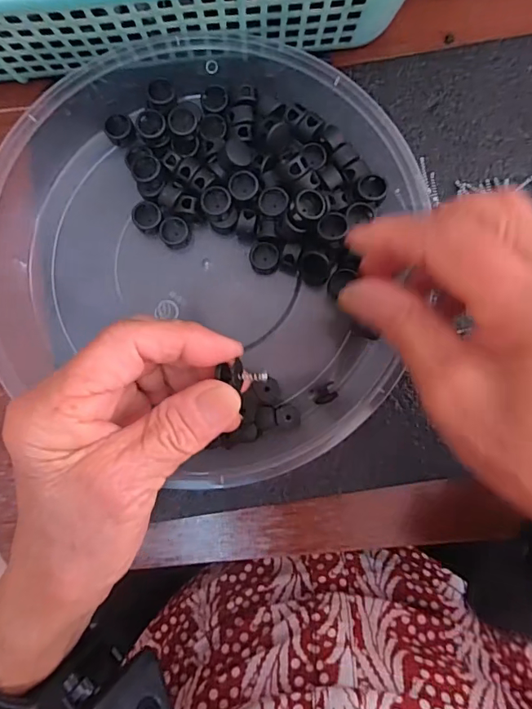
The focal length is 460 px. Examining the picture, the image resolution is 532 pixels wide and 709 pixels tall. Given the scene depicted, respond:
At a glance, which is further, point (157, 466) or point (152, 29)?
point (152, 29)

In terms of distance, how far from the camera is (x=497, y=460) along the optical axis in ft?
0.541

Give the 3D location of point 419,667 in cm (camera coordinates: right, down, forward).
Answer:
(8.3, 17.0, 27.0)

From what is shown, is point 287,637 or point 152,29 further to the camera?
point 287,637

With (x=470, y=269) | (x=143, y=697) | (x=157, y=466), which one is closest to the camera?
(x=470, y=269)

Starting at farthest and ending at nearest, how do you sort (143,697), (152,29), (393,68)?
(393,68) → (152,29) → (143,697)

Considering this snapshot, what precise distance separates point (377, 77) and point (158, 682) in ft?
1.113

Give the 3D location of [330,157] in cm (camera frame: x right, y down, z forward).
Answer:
(3.6, -11.3, 25.9)

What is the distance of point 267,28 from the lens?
244 mm

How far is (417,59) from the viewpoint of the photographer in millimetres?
276

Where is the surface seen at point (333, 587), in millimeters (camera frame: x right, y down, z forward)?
(43, 152, 320)

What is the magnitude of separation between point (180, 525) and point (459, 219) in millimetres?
213

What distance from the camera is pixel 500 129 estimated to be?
0.897ft

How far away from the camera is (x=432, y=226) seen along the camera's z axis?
160 millimetres

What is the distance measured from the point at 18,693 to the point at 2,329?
0.165 meters

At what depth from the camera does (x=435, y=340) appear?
17.4cm

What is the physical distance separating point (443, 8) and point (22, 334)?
332 millimetres

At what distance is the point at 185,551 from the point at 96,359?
0.154 metres

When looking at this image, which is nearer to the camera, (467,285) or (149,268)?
(467,285)

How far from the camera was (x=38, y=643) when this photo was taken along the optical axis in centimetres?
18.1

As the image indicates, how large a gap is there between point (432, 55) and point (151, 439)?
27.9cm

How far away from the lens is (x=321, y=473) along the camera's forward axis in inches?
10.41

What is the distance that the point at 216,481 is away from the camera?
228 mm
